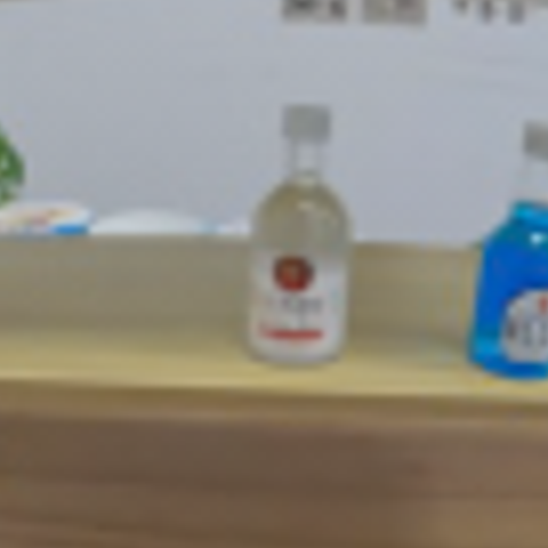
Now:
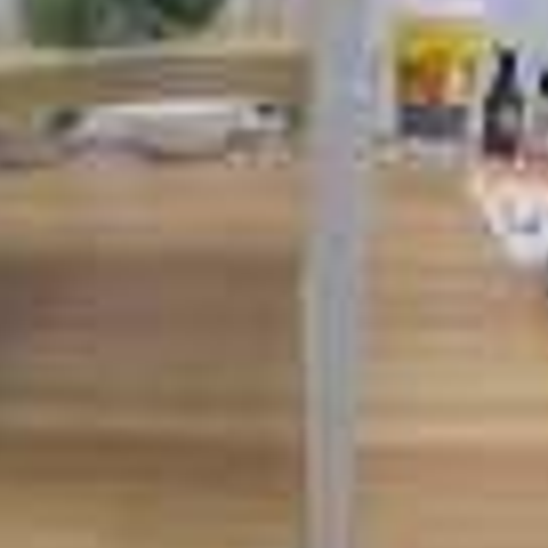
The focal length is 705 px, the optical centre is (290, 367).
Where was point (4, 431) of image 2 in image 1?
out of view
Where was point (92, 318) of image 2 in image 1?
[461, 490]
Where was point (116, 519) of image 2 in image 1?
out of view
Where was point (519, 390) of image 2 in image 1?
out of view
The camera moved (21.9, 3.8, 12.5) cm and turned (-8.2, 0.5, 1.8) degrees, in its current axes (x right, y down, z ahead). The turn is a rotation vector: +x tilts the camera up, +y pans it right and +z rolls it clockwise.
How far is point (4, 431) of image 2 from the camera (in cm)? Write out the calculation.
In image 1: out of view, so can't triangulate
Depth ≈ 28.2 cm
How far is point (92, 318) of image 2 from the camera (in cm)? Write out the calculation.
In image 1: (461, 490)
Lens distortion: too large to triangulate
Depth ≈ 35.7 cm
